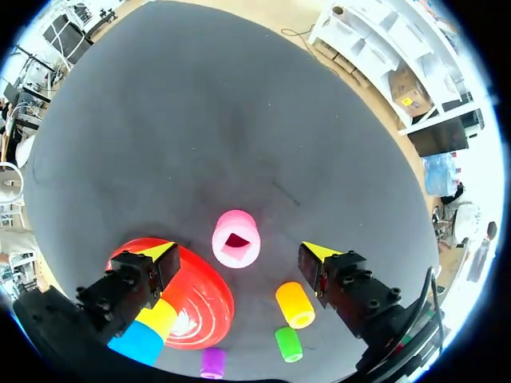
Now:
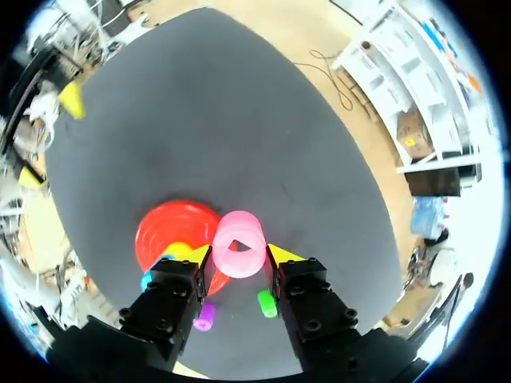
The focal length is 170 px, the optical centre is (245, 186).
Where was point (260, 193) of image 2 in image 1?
[242, 209]
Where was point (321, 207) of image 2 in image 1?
[341, 208]
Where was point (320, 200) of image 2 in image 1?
[338, 197]
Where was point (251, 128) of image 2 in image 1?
[206, 112]
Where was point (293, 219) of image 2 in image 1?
[302, 235]
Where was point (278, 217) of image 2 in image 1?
[278, 239]
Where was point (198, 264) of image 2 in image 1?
on the gripper
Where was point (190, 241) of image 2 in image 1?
hidden
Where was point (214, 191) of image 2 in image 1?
[174, 220]
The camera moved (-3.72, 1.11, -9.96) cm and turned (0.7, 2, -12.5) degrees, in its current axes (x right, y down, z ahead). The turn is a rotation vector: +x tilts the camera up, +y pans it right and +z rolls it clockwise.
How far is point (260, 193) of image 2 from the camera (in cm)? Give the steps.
Match in image 1: (242, 209)
Lens distortion: small
With the camera's turn undone = (242, 209) rotated by (-0.7, -2, 12.5) degrees = (231, 209)
Shift in x = 231 - 260 = -29 px
Pixels from centre = 231 - 245 = -14 px
Depth = (focal length · move right - pixels from centre · move ahead) / shift = (170 · (-3.72) - (-14) · (-9.96)) / (-29) = (-632.4 - 139.44) / (-29) = -771.84 / (-29) = 26.6 cm
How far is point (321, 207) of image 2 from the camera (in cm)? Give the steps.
Match in image 1: (341, 208)
Lens distortion: too large to triangulate
Depth ≈ 26.8 cm
